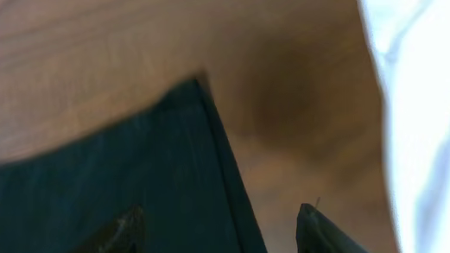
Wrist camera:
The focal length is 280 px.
Q: What is the lateral distance, with direction, from the gripper tips to the white cloth at pixel column 429, row 8? A rough figure will do.
A: Roughly 0.14 meters to the right.
Q: How much reach is still needed along the approach axis to get level with the black fabric at pixel column 28, row 209? A rough figure will do.
A: That'd be 0.11 meters.
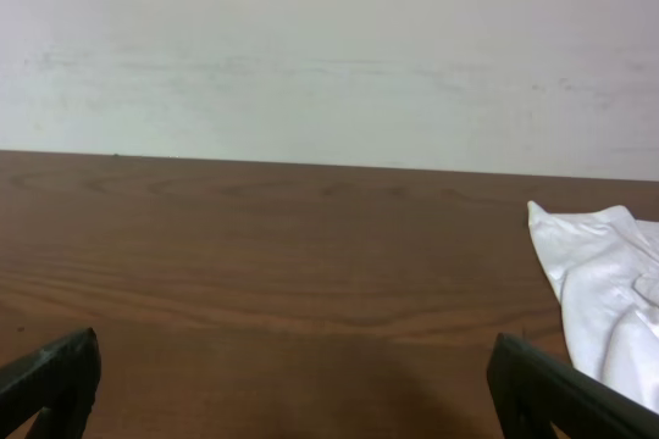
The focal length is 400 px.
Q: What is the lateral distance, with direction, from the gripper tips to the white cloth at pixel column 613, row 257? A rough figure will do.
A: Roughly 0.32 meters to the right.
Q: How much reach is still needed along the approach axis to get level with the white cloth at pixel column 613, row 257? A rough figure will do.
A: That'd be 0.27 meters.
